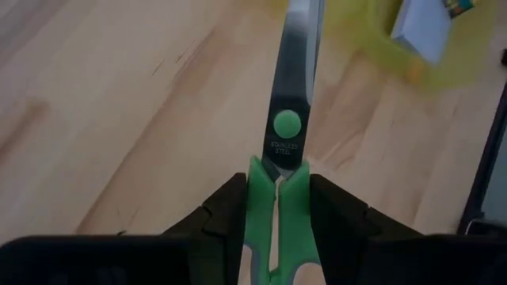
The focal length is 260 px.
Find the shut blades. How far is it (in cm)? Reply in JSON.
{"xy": [295, 71], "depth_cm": 9.6}
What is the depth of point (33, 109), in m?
0.201
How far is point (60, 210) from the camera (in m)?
0.197
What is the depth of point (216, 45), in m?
0.245
